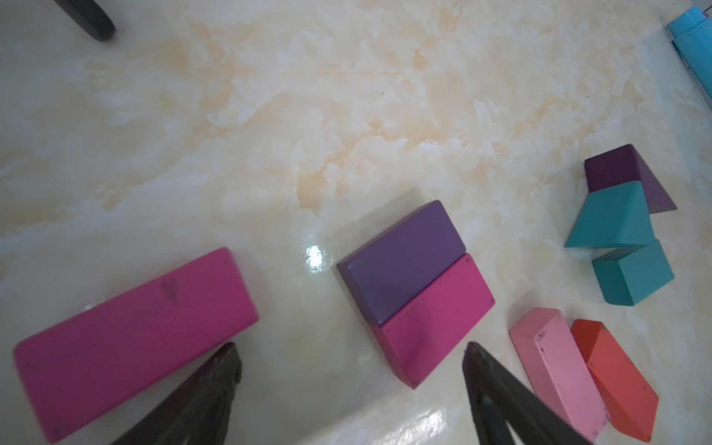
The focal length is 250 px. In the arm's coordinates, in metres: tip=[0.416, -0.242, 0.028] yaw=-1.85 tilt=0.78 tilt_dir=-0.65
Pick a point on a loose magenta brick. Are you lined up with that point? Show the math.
Loose magenta brick: at (131, 338)
Spot straight below the gripper: (339, 347)
Error right in the image ≈ -0.073 m
Error up in the image ≈ 0.010 m
Image right, in the arm's axes = (cos(yaw), sin(yaw)) = (cos(-1.85), sin(-1.85)) = (-0.276, -0.961)
Image up, in the arm's axes = (-sin(yaw), cos(yaw)) = (0.961, -0.276)
Move = error right × image right + error up × image up = -0.073 × (-0.276, -0.961) + 0.010 × (0.961, -0.276) = (0.030, 0.067) m
Target = tip + move = (0.416, -0.242) + (0.030, 0.067) = (0.446, -0.175) m
Length of the move = √(0.030² + 0.067²) = 0.073 m
Lined up (within 0.02 m)? 0.073 ≥ 0.02, so no
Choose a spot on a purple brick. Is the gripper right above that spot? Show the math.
Purple brick: at (401, 261)
Spot straight below the gripper: (339, 347)
Error right in the image ≈ 0.024 m
Error up in the image ≈ 0.035 m
Image right, in the arm's axes = (cos(yaw), sin(yaw)) = (cos(-1.85), sin(-1.85)) = (-0.276, -0.961)
Image up, in the arm's axes = (-sin(yaw), cos(yaw)) = (0.961, -0.276)
Move = error right × image right + error up × image up = 0.024 × (-0.276, -0.961) + 0.035 × (0.961, -0.276) = (0.027, -0.033) m
Target = tip + move = (0.416, -0.242) + (0.027, -0.033) = (0.443, -0.275) m
Length of the move = √(0.027² + (-0.033)²) = 0.043 m
Lined up (within 0.02 m)? 0.043 ≥ 0.02, so no
